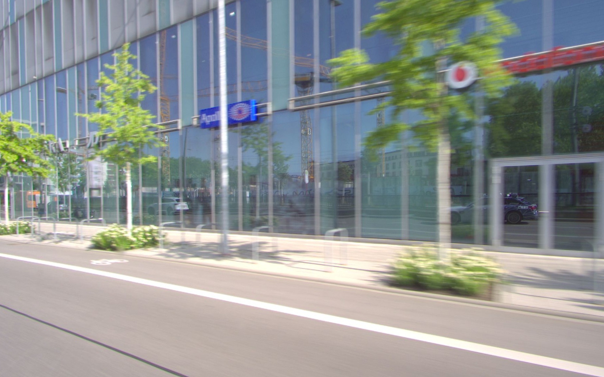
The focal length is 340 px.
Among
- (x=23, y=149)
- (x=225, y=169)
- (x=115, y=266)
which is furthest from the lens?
(x=23, y=149)

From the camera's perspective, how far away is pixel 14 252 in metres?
10.1

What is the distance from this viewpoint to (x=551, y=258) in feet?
27.5

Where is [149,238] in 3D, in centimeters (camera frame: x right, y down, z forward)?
(-510, 162, 1129)

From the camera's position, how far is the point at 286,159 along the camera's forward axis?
59.6 ft

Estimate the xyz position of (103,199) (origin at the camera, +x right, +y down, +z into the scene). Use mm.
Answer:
(-11086, 570, 18873)

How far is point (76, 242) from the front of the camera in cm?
1250

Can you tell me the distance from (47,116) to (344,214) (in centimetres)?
2125

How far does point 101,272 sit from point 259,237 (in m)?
6.14

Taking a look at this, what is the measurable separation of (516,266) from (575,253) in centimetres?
209

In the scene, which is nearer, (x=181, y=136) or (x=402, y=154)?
(x=402, y=154)

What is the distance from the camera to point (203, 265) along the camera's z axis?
327 inches

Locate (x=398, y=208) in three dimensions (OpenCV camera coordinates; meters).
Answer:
(8.20, 1.67, 29.55)

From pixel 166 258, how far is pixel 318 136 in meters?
6.27

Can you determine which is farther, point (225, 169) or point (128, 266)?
point (225, 169)

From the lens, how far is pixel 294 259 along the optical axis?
878 cm

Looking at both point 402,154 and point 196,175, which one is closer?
point 402,154

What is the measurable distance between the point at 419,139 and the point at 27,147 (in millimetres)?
19038

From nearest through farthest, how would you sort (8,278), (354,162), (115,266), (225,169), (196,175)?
(8,278), (115,266), (225,169), (354,162), (196,175)

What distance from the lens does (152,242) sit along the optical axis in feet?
38.3

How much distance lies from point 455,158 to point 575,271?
5.66 meters

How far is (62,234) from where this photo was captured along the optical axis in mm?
15564

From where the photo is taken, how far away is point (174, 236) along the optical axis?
44.5 feet
